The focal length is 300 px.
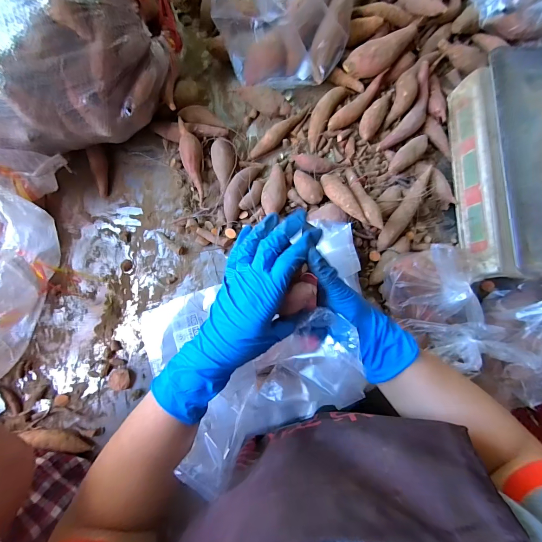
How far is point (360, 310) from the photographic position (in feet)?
1.030

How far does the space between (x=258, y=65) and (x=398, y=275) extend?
412mm

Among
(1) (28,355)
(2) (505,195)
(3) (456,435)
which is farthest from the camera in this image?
(1) (28,355)

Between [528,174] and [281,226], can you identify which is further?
[528,174]

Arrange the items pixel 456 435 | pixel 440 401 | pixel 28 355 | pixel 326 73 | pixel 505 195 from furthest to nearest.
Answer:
1. pixel 326 73
2. pixel 28 355
3. pixel 505 195
4. pixel 440 401
5. pixel 456 435

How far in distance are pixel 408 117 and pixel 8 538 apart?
2.449 feet

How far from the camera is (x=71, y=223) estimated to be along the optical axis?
0.503 meters

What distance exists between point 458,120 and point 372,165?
150 mm

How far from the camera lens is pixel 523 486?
0.790 feet

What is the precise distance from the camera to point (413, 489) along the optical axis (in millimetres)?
205

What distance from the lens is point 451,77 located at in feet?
1.791

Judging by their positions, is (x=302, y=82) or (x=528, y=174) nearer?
(x=528, y=174)

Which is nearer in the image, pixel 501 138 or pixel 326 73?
pixel 501 138

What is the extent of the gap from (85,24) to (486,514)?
571 millimetres

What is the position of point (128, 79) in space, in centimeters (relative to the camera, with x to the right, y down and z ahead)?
(-19.3, -26.0, 40.7)

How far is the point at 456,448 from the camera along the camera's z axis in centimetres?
22.2

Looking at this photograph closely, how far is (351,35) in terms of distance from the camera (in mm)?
525

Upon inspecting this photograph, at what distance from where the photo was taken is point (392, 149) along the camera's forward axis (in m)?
0.518

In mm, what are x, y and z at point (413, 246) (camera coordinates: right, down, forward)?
(227, -40, 479)

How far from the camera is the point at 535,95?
43.6cm

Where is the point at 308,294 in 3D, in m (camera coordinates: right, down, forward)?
(0.036, 0.023, 0.291)

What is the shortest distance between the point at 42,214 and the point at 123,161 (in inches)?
6.66

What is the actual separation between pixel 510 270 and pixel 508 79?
27.8 centimetres
